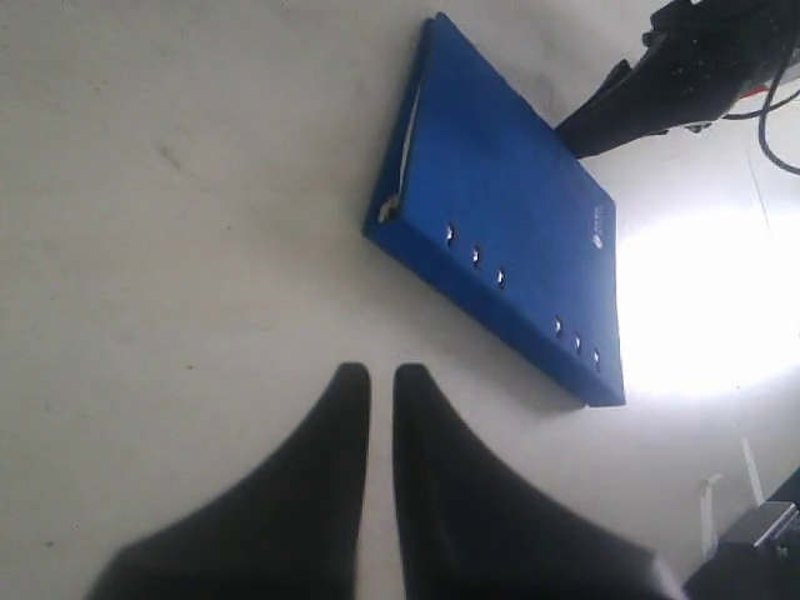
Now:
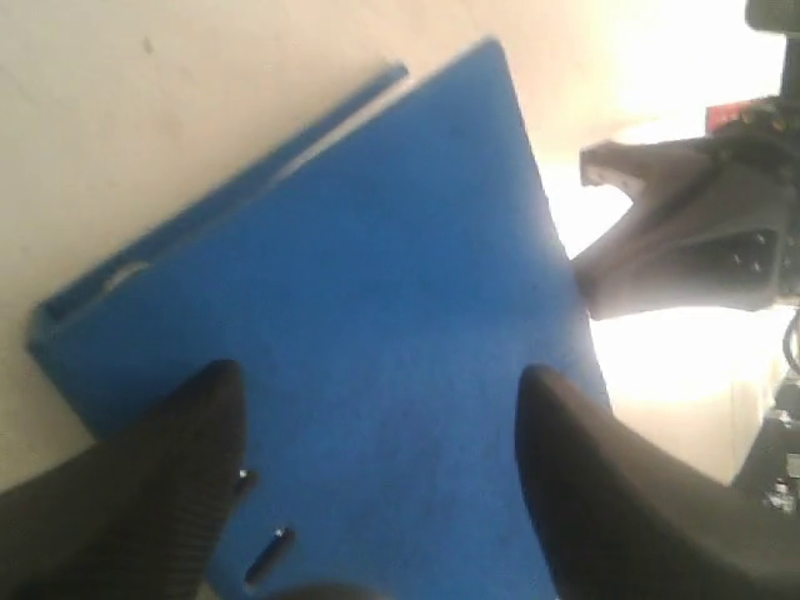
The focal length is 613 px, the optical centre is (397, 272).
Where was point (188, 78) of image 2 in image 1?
out of view
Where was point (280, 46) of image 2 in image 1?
out of view
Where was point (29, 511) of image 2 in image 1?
on the gripper
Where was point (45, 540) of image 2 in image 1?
on the gripper
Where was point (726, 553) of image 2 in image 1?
on the gripper
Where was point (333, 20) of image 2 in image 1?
out of view
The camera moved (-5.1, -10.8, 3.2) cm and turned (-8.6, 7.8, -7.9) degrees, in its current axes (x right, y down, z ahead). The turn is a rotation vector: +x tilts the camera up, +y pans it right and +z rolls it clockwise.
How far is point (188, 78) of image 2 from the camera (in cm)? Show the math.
Match in image 1: out of view, so can't triangulate
Depth ≈ 15.1 cm
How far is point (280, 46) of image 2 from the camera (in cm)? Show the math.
Match in image 1: out of view, so can't triangulate
Depth ≈ 17.6 cm
